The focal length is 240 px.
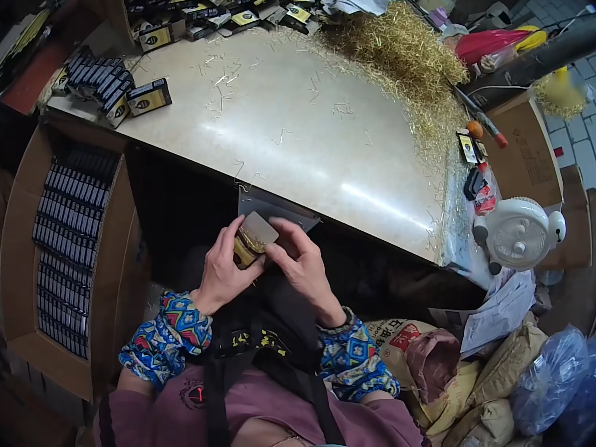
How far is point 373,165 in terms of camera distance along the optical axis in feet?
1.468

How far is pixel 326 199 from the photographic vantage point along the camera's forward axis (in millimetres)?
409

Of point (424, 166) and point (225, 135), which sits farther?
point (424, 166)

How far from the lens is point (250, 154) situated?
37.6 cm

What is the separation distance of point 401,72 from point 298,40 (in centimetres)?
27.6

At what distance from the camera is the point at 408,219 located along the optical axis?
1.513ft

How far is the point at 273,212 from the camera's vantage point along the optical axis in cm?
40.6

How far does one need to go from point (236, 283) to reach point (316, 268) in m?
0.121

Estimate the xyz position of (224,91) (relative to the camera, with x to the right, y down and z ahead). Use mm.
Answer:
(-134, -239, 371)

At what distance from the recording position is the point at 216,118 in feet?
1.194

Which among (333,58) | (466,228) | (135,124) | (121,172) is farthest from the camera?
(466,228)

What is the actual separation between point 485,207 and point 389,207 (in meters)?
0.380

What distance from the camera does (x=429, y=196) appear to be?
0.489m

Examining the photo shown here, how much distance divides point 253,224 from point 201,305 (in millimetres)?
153

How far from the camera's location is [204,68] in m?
0.361

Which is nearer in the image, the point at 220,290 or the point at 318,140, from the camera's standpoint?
the point at 220,290

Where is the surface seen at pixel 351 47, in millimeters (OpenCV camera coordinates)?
(132, -430, 455)

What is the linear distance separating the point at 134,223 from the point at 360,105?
589mm

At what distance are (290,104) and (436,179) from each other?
14.98 inches

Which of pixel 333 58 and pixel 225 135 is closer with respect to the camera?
pixel 225 135

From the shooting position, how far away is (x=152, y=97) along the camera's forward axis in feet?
0.971

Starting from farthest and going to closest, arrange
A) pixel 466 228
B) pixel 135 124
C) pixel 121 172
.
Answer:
pixel 466 228, pixel 121 172, pixel 135 124

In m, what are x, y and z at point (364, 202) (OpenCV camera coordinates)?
(0.125, -0.038, 0.433)
